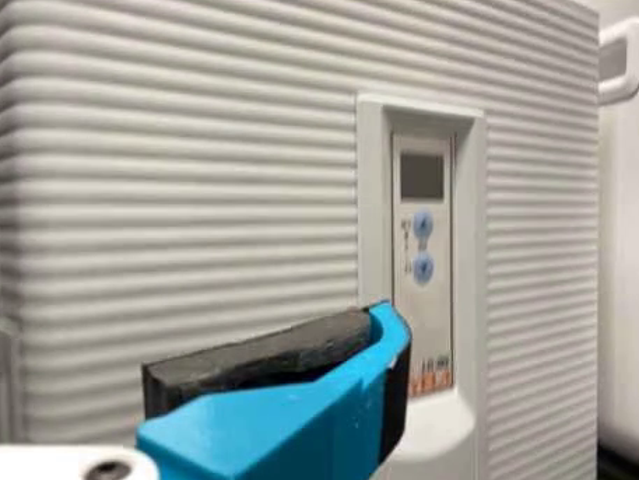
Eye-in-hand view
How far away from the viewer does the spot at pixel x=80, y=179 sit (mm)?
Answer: Somewhere near 181 millimeters.
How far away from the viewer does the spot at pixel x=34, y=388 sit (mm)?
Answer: Somewhere near 180 millimeters.
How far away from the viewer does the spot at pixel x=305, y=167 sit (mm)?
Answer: Somewhere near 227 millimeters.
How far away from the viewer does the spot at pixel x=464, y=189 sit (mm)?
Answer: Somewhere near 278 millimeters.
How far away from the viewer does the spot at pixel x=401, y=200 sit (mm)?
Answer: Somewhere near 258 millimeters.
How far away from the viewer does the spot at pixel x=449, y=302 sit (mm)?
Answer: Somewhere near 275 millimeters.
